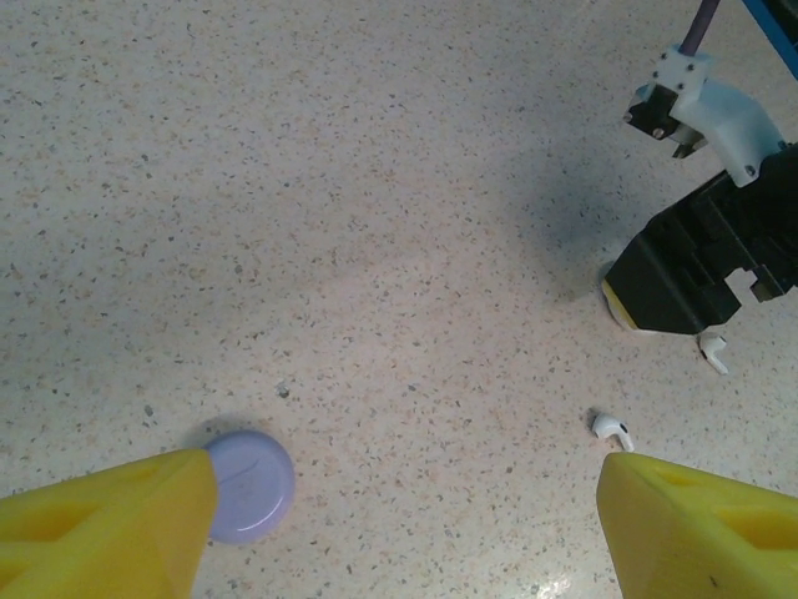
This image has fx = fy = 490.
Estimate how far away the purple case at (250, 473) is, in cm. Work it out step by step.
True size ≈ 4.8 cm
Edges: (249, 430), (253, 540)
Size in the image = √((253 - 249)² + (540 - 430)²) = 110 px
Distance from the camera = focal length × true size / size in the image = 490 × 4.8 / 110 = 21.4 cm
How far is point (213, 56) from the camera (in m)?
0.310
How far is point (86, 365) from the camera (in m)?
0.231
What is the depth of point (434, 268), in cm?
31.0
